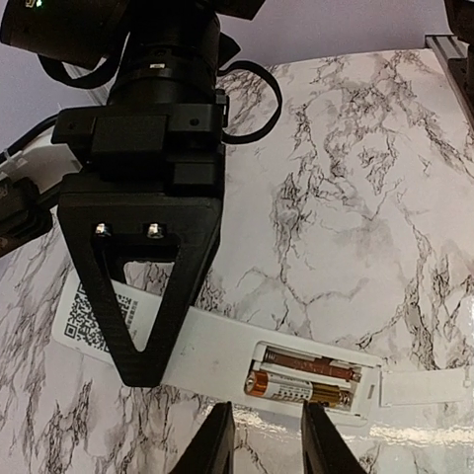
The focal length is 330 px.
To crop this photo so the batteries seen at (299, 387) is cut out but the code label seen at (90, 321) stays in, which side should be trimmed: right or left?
Right
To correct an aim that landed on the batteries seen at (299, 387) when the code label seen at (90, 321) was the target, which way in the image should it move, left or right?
Left
